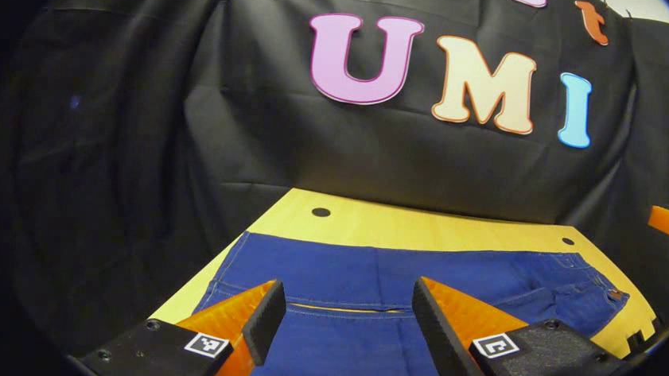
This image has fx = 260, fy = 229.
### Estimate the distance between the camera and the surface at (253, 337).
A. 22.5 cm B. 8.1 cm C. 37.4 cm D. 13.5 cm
B. 8.1 cm

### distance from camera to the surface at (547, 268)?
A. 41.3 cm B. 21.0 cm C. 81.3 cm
A. 41.3 cm

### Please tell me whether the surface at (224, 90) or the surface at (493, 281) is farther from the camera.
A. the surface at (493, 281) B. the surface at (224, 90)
B. the surface at (224, 90)

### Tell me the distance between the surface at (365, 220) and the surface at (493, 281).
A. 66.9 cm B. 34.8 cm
B. 34.8 cm

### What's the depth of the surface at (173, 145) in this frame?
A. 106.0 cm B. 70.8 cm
B. 70.8 cm

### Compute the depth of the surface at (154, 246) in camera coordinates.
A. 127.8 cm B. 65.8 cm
B. 65.8 cm

